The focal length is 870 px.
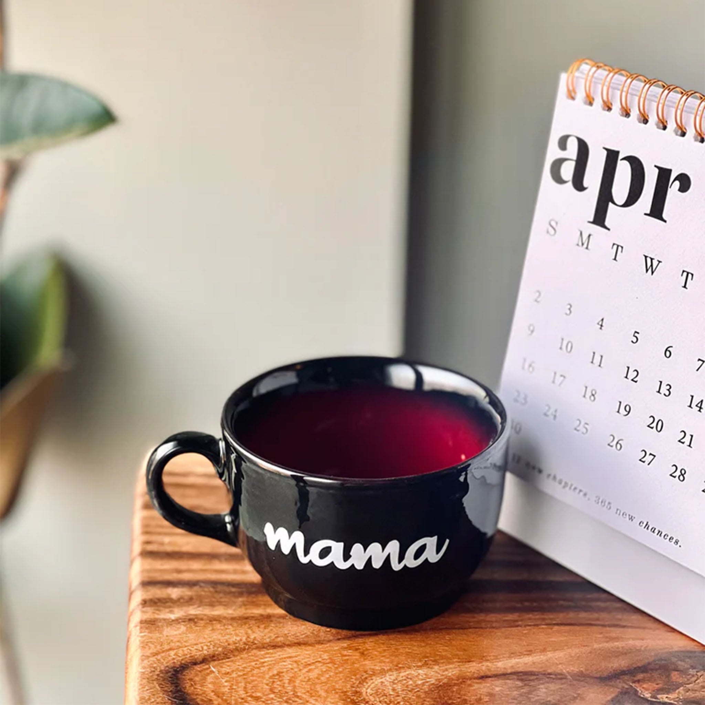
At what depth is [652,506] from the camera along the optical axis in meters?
0.36

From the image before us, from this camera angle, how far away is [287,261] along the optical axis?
1.89ft

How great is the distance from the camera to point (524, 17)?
451 millimetres

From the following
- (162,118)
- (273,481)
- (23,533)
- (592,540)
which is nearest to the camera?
(273,481)

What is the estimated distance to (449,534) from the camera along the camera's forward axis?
0.34m

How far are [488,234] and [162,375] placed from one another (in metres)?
0.26

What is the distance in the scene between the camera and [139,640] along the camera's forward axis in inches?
14.3

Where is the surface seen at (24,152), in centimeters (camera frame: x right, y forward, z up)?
(-16, 42, 10)

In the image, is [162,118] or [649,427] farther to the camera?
[162,118]

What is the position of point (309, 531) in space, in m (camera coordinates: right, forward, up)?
(-0.02, 0.33, -0.07)

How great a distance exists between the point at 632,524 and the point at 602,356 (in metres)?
0.07

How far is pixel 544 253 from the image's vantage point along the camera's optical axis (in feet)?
1.28

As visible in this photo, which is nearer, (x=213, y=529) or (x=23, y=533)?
(x=213, y=529)

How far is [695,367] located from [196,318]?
0.36 metres

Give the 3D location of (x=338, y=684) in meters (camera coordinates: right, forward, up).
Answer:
(-0.01, 0.34, -0.13)

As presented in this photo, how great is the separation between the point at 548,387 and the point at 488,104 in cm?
18

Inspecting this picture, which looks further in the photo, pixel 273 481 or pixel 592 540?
pixel 592 540

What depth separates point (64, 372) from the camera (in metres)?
0.62

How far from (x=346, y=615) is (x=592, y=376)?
15 centimetres

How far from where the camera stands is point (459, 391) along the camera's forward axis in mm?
405

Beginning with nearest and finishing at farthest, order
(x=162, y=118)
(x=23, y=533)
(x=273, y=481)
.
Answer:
1. (x=273, y=481)
2. (x=162, y=118)
3. (x=23, y=533)

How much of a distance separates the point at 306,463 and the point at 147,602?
0.10 meters

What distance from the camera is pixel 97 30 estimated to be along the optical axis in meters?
0.53
